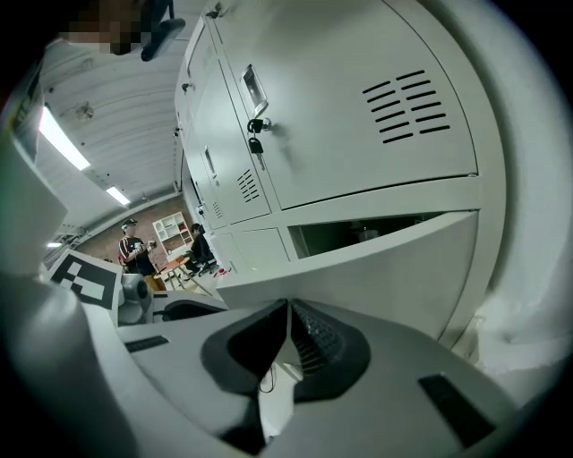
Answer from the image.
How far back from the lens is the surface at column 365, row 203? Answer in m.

Around 0.138 m.

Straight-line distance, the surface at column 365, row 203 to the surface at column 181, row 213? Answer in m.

It comes to 5.165 m.

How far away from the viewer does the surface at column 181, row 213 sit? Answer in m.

Its depth is about 3.768 m.

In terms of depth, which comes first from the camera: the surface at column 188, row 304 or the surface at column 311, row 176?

The surface at column 188, row 304, it seems.

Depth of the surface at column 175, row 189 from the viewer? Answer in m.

The depth is 3.549 m.

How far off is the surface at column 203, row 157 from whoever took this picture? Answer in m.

Roughly 0.402 m from the viewpoint.

